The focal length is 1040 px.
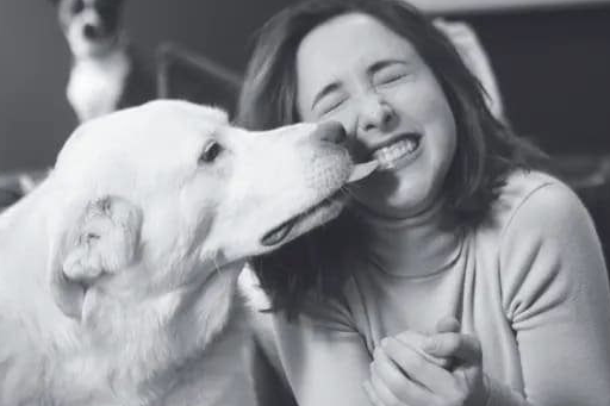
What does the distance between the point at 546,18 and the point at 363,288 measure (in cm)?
244

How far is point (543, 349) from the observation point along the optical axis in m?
1.13

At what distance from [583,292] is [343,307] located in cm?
27

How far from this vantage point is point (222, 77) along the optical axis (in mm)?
2015

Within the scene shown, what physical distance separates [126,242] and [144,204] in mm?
61

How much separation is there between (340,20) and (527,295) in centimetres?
37

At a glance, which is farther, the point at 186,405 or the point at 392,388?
the point at 186,405

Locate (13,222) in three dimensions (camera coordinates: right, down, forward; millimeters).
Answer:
(-343, 23, 1227)

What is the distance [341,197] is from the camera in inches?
44.7

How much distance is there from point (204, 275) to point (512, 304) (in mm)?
346

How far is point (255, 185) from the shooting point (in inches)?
45.7

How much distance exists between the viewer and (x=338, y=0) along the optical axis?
1205 mm

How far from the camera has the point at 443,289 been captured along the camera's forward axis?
1196 millimetres

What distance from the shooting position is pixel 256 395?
4.92 ft

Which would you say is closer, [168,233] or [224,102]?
[168,233]

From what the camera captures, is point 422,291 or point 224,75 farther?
point 224,75

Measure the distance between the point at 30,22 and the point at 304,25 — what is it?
7.55 ft

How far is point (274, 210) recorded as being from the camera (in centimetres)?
115

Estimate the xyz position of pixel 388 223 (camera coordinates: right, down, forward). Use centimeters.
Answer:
(10, 2, 121)

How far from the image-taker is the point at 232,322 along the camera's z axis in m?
1.27

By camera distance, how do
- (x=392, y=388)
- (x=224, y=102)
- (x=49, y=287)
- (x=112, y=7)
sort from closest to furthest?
(x=392, y=388)
(x=49, y=287)
(x=224, y=102)
(x=112, y=7)

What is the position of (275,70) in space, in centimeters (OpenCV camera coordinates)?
(-3, -15, 122)

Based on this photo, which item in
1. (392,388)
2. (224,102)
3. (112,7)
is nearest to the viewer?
(392,388)
